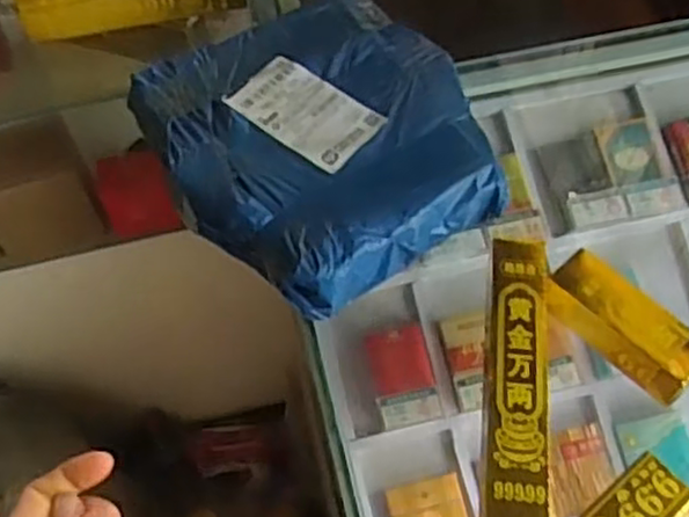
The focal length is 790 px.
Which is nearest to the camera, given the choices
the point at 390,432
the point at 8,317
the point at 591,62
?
the point at 390,432

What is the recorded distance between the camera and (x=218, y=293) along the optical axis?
1394mm

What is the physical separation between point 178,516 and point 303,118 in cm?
86.3

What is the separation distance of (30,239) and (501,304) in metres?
0.61

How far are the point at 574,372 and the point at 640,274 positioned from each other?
118 mm

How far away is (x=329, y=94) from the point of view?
0.69 meters

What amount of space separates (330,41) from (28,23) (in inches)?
12.48

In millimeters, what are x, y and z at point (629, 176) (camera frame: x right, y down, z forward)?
(278, -80, 773)

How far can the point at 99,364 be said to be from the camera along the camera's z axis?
1.34 meters

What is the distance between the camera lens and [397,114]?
67.2cm

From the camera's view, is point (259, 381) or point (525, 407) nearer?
point (525, 407)

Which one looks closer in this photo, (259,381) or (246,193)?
(246,193)

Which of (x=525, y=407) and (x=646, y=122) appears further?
(x=646, y=122)

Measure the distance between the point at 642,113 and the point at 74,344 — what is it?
37.45 inches

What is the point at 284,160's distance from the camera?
0.65 metres

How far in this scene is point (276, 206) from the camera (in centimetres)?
62.9

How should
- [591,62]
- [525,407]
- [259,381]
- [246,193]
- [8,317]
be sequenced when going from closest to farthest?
[525,407]
[246,193]
[591,62]
[8,317]
[259,381]

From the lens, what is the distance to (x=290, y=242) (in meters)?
0.61

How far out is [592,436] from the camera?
2.371 ft

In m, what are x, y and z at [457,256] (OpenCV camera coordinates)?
(0.106, -0.002, 0.743)

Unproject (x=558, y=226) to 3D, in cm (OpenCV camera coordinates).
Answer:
(20.5, -3.0, 75.7)

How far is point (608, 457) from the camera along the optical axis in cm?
71.7

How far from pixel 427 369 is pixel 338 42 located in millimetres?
306
